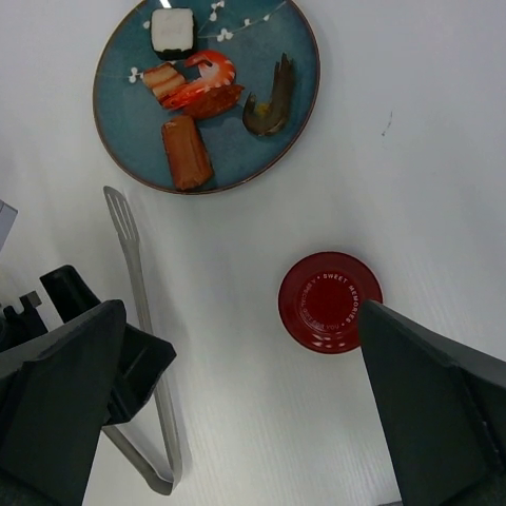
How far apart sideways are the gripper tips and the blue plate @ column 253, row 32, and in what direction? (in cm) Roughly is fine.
The TCP must translate sideways to align with the blue plate @ column 253, row 32, by 1 cm right.

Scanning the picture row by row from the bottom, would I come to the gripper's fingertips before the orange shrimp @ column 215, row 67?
Yes.

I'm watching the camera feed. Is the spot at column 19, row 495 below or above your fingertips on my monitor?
In the picture, the spot at column 19, row 495 is below the fingertips.

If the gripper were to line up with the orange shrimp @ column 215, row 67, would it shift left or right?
The side of the gripper that the orange shrimp @ column 215, row 67 is on is the left.

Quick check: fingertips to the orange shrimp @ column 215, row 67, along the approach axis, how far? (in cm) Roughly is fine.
Only counting the approach direction, the orange shrimp @ column 215, row 67 is forward of the fingertip plane by 30 cm.

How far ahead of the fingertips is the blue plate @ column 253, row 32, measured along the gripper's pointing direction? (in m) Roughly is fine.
Projected onto the approach axis, the distance from the fingertips to the blue plate @ column 253, row 32 comes to 0.33 m.

